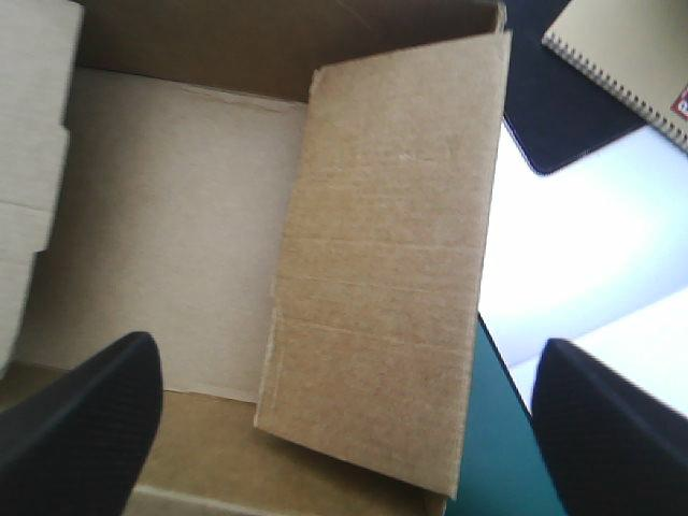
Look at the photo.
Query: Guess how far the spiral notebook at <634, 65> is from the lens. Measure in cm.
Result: 43.4 centimetres
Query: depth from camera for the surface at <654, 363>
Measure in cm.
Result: 34.7 centimetres
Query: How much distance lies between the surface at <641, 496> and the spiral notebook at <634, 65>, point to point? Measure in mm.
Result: 438 millimetres
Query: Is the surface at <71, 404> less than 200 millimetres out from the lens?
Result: yep
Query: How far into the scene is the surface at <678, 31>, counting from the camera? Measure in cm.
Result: 43.5 centimetres
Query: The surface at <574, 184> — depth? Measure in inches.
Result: 14.9 inches
